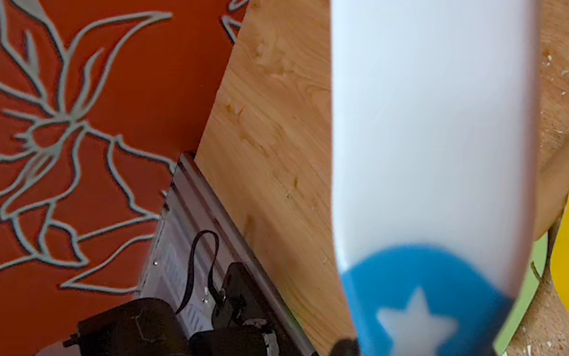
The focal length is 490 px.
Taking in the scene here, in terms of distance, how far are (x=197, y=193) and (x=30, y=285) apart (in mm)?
228

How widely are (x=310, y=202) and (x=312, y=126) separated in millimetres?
66

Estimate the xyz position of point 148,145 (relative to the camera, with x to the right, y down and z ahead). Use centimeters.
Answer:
(-16.6, -4.7, 71.4)

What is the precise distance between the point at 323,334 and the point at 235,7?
0.413 m

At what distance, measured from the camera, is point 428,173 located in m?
0.066

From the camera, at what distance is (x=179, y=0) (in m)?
0.637

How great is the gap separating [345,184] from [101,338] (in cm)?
39.1

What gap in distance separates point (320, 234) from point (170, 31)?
339 mm

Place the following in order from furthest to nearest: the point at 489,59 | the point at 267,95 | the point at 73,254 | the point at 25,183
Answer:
the point at 73,254, the point at 25,183, the point at 267,95, the point at 489,59

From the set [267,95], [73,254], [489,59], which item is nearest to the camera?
[489,59]

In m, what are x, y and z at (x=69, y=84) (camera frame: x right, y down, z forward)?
(-0.235, -0.106, 0.638)

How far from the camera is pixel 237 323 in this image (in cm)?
54.8

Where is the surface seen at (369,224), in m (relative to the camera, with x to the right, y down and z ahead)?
(0.012, 0.006, 0.071)

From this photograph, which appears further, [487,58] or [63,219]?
[63,219]

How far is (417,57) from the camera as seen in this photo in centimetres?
6.3

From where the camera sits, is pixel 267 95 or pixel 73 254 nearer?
pixel 267 95

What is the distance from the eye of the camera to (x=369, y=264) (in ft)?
0.236

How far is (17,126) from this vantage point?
638 mm

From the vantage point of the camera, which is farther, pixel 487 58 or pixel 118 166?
pixel 118 166

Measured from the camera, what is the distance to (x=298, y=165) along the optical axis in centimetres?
49.6

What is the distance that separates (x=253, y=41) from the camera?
0.597 metres

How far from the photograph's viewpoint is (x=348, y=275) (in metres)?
0.074

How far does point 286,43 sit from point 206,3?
168 mm
